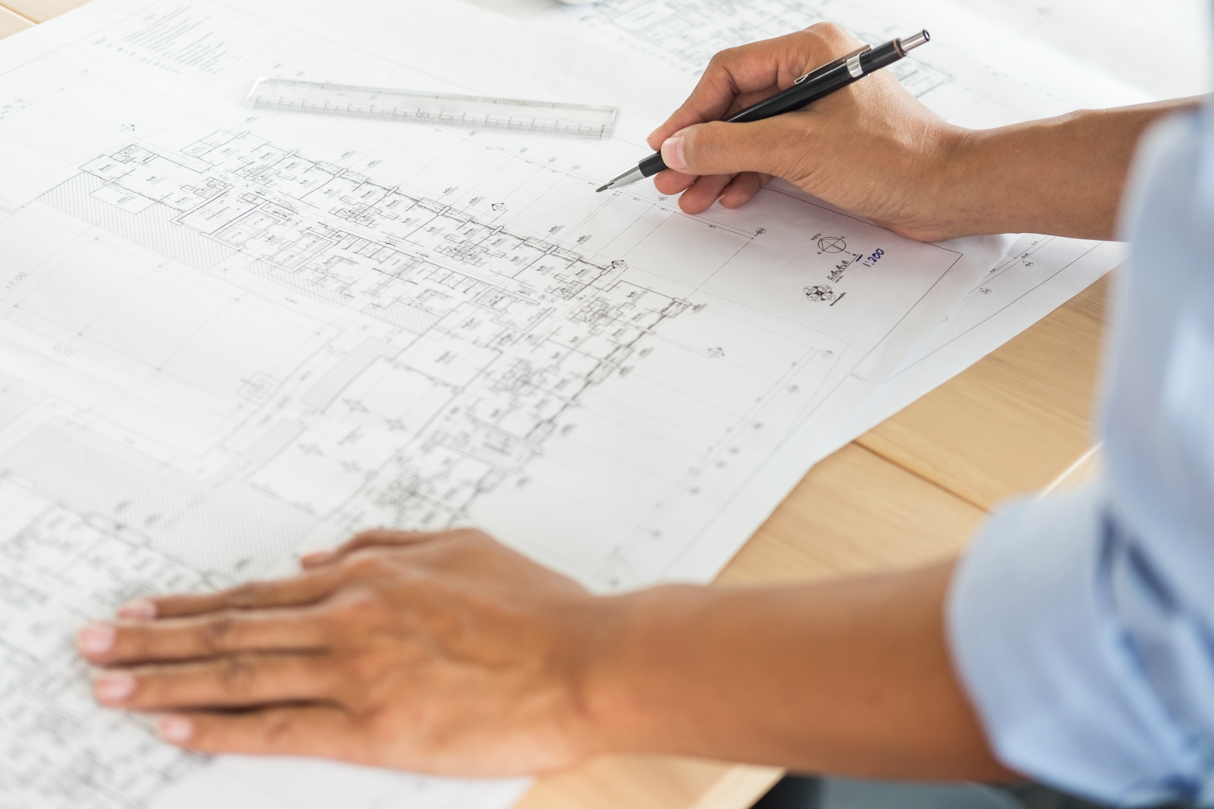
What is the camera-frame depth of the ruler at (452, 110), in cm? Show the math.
Edge pixels: (250, 91), (615, 124)
Real size across the line of sight ≈ 15.6 cm
Size in the image = √((615 - 250)² + (124 - 91)²) = 366 px
Focal length ≈ 2270 px
Depth = focal length × real size / size in the image = 2270 × 15.6 / 366 = 96.8 cm
